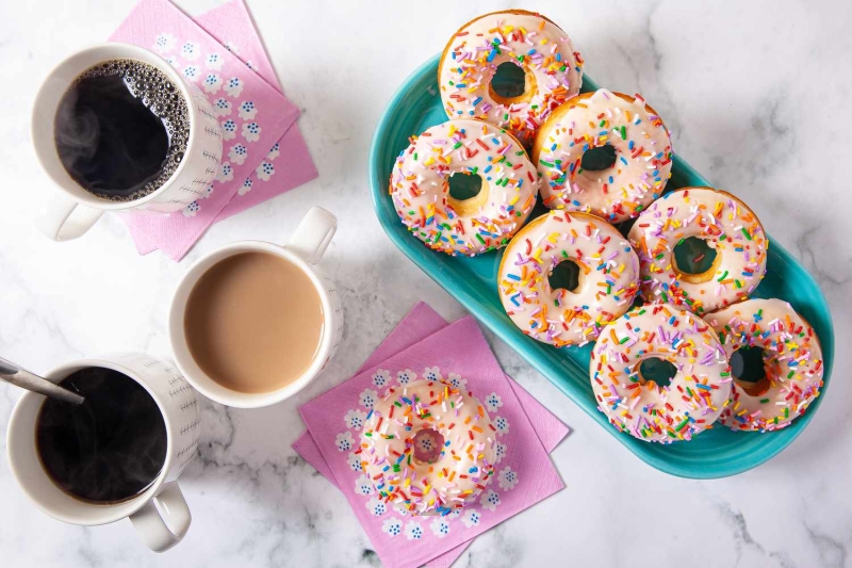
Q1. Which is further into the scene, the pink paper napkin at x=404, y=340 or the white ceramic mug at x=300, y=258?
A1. the pink paper napkin

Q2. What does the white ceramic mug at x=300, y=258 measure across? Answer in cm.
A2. 8.7cm

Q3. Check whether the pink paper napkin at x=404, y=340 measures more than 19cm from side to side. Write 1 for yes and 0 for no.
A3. 0

